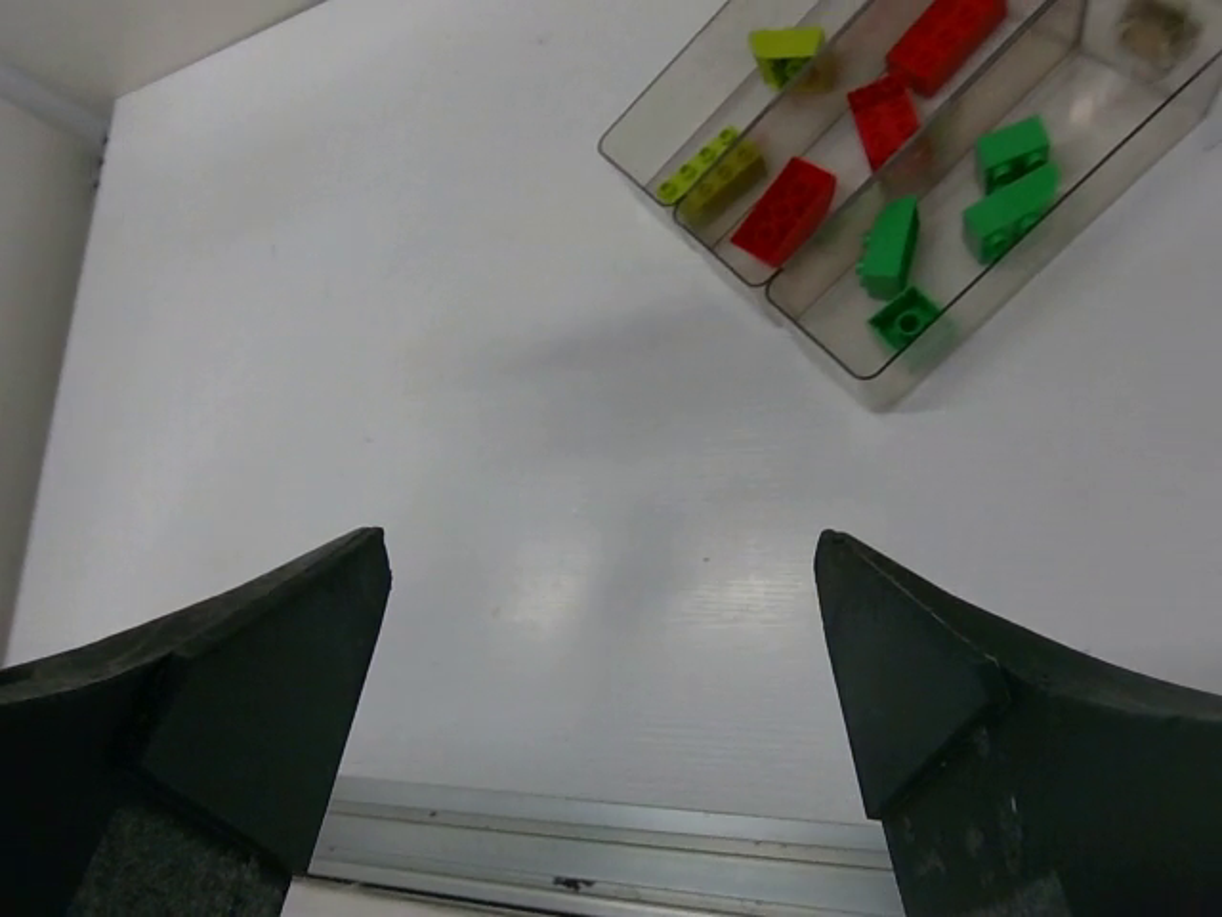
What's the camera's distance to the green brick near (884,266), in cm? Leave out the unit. 39.4
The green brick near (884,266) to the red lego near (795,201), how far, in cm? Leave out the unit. 7.5
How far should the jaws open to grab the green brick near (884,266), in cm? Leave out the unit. 2.7
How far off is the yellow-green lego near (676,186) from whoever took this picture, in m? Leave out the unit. 0.476
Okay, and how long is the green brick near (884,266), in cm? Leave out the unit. 5.1
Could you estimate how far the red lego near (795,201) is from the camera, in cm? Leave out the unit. 43.7
